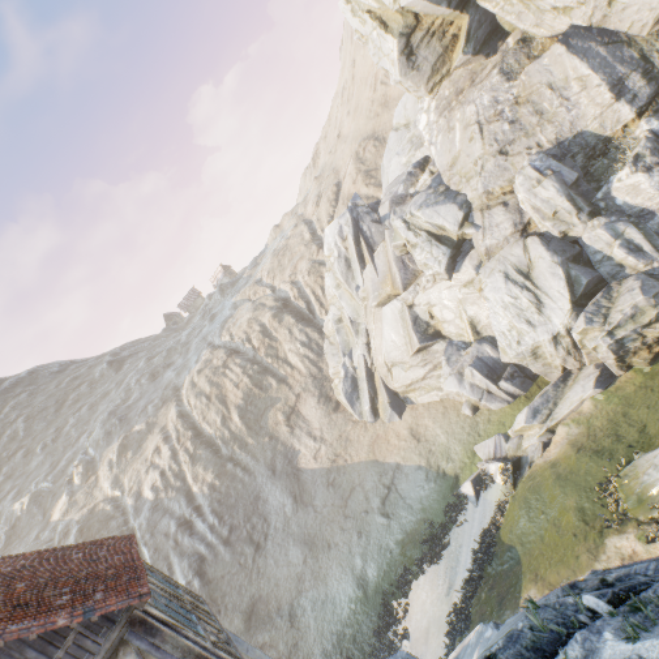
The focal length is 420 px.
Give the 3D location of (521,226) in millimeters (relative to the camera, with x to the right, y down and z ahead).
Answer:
(9776, -5294, 22136)

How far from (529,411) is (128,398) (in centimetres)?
6297

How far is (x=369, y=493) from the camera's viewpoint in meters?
26.5

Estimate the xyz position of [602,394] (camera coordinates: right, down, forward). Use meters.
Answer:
(10.99, 2.66, 17.71)

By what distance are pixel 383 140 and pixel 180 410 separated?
1523 inches

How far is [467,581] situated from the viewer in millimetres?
18061

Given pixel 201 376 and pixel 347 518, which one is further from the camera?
pixel 201 376

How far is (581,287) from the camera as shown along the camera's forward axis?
1908 centimetres

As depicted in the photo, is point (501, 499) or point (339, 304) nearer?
point (501, 499)

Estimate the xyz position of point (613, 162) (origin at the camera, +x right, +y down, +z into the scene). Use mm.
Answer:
(12409, -7330, 19150)

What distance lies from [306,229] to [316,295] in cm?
1632

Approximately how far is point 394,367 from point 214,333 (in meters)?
37.1

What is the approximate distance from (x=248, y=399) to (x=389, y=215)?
22.4 m

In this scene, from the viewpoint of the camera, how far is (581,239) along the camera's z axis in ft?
65.8

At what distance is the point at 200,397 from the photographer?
4619 cm

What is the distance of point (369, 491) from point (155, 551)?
20004 millimetres

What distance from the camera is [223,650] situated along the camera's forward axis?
8907mm

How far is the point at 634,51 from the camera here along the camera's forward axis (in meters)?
18.6

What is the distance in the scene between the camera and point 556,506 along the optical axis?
15.9 m

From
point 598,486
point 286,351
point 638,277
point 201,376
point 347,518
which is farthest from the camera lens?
point 201,376

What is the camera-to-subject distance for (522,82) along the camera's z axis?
71.4 ft

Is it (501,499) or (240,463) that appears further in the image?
(240,463)

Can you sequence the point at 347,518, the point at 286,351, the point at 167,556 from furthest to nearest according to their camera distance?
the point at 286,351 → the point at 167,556 → the point at 347,518
